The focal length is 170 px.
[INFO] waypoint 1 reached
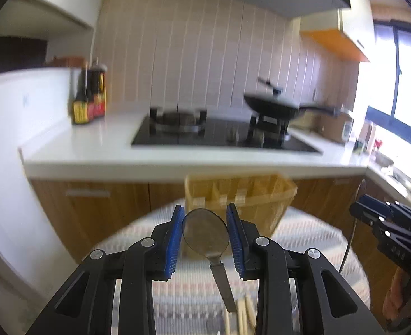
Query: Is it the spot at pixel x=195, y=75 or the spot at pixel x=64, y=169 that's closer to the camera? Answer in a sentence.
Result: That's the spot at pixel x=64, y=169.
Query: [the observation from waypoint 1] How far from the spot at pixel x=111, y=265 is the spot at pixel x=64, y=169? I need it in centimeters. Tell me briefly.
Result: 40.4 cm
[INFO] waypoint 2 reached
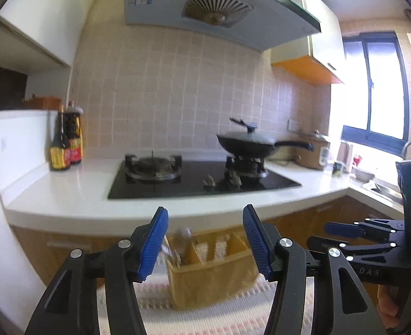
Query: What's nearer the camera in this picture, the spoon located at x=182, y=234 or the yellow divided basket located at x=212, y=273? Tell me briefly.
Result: The yellow divided basket.
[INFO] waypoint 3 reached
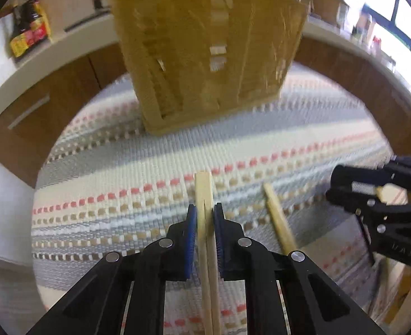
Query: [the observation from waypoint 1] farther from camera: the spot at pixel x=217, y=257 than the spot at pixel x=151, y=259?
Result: yep
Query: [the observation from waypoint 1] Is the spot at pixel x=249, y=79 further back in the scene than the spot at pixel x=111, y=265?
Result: yep
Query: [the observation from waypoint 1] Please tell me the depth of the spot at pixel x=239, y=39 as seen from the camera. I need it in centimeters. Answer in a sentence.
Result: It's about 75.9 cm away.
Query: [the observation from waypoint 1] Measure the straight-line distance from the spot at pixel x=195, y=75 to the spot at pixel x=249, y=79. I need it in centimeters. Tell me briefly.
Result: 31.7 cm or so.
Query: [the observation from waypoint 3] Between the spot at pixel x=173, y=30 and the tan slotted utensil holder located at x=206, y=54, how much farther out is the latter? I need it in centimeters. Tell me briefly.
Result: Around 2.8 cm, I think.
